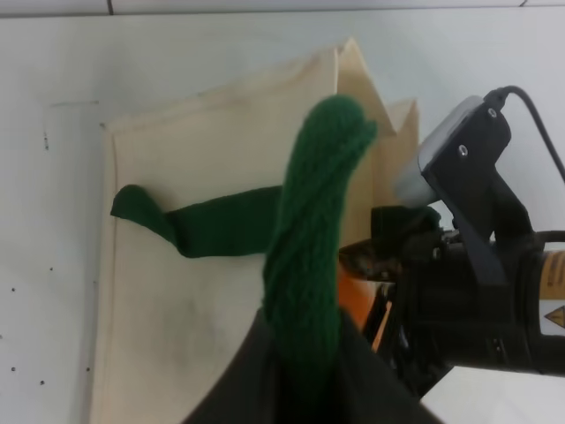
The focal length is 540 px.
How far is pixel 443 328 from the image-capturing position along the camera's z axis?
0.264m

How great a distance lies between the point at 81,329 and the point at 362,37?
1.204 ft

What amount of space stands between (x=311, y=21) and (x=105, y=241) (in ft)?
0.919

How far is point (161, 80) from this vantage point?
1.595ft

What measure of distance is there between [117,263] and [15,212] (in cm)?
9.3

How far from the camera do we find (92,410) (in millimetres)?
430

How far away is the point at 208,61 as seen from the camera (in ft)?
1.628

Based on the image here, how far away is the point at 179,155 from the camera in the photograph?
1.518 ft

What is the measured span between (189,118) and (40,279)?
0.181 metres

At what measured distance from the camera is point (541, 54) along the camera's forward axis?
1.812 feet

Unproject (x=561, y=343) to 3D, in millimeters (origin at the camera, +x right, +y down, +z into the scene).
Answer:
(116, 56, 225)

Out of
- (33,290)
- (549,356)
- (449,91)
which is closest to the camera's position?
(549,356)

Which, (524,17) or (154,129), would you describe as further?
(524,17)

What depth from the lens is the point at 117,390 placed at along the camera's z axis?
1.420 ft

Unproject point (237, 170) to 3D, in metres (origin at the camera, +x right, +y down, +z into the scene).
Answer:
(-0.037, -0.031, 0.442)

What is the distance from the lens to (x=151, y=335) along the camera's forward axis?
44.5 centimetres

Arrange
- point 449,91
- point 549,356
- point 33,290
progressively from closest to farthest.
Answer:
point 549,356
point 33,290
point 449,91

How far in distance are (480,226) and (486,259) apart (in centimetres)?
1.5

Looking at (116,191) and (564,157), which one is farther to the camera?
(564,157)

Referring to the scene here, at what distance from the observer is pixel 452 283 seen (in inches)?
10.33

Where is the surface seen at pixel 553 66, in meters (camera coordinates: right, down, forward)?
(0.276, -0.145, 0.552)

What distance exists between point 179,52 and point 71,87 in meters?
0.100

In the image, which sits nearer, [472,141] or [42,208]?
[472,141]
